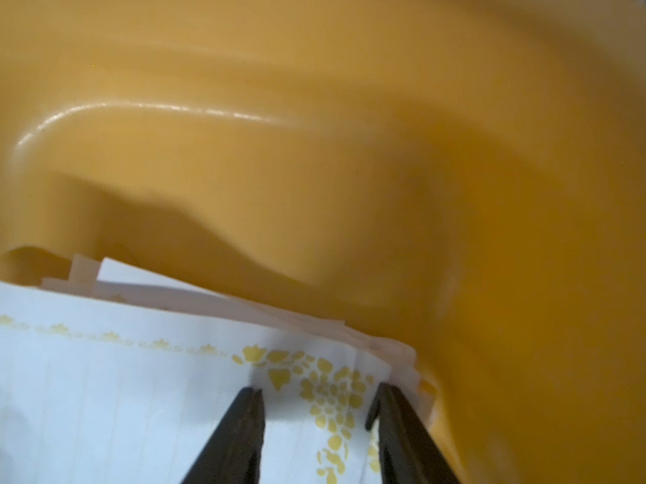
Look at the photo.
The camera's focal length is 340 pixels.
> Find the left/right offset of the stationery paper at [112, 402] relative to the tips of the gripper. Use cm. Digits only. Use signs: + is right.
-5.7
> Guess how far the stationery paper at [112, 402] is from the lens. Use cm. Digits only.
9.3
